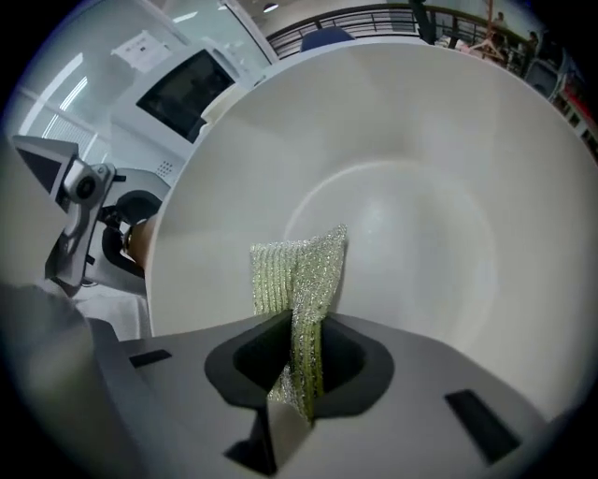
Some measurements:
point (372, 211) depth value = 0.118 m.
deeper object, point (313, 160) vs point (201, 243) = Point (313, 160).
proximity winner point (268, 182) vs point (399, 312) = Point (399, 312).
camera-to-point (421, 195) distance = 0.101 m.
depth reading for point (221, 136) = 0.094 m.
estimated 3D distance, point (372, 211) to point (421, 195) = 0.049 m.
